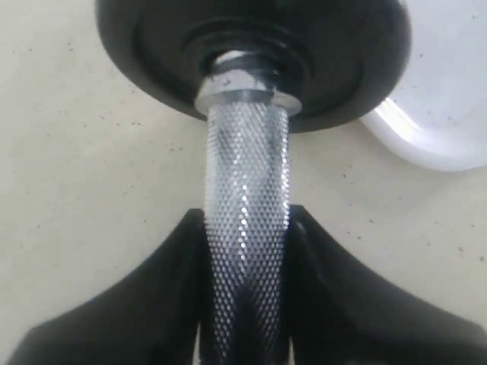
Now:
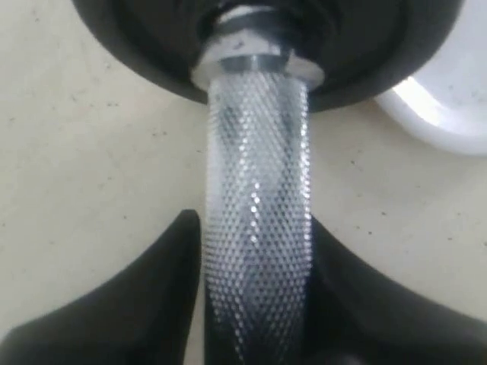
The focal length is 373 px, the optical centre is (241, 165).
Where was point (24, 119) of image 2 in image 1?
[59, 134]
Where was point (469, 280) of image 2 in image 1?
[445, 281]
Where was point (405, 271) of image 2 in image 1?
[390, 271]
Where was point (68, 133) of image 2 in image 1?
[97, 147]
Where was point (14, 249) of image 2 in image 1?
[47, 248]
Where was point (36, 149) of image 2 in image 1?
[68, 161]
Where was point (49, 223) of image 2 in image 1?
[78, 226]
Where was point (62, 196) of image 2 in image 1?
[90, 202]
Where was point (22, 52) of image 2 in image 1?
[58, 76]
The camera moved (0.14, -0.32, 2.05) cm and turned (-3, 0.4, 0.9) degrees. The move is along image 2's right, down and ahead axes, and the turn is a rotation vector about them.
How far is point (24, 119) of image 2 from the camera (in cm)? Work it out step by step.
In image 1: (59, 134)
Lens distortion: small
Corrected for the turn = (59, 134) rotated by (3, -0.4, -0.9) degrees = (54, 117)
Parallax in x = 54 - 24 = 30 px
Pixels from centre = 54 - 241 = -187 px
Depth = (focal length * move right - pixels from centre * move ahead) / parallax = (373 * 0.14 - (-187) * 2.05) / 30 = (52.22 - (-383.35)) / 30 = 435.57 / 30 = 14.5 cm
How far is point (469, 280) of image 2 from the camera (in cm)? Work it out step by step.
In image 1: (445, 281)
Lens distortion: small
Corrected for the turn = (445, 281) rotated by (3, -0.4, -0.9) degrees = (440, 256)
Parallax in x = 440 - 469 = -29 px
Pixels from centre = 440 - 241 = 199 px
Depth = (focal length * move right - pixels from centre * move ahead) / parallax = (373 * 0.14 - 199 * 2.05) / (-29) = (52.22 - 407.95) / (-29) = -355.73 / (-29) = 12.3 cm
